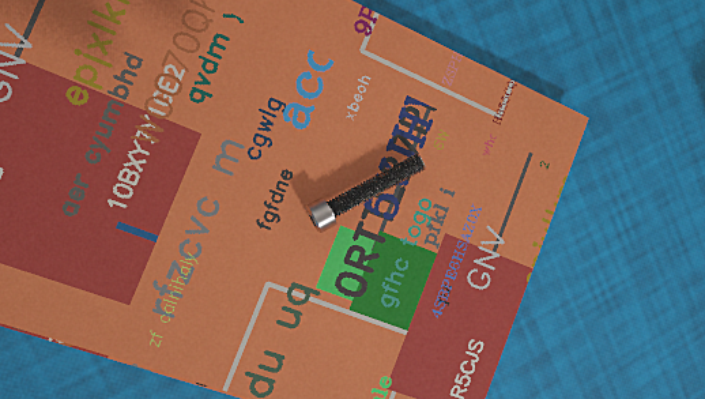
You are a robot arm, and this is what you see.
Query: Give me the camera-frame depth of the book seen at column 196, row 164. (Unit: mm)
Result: The book seen at column 196, row 164 sits about 190 millimeters away.
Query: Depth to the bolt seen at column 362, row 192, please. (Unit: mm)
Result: About 193 millimeters.
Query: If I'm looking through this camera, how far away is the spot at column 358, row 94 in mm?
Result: That's 198 millimeters.
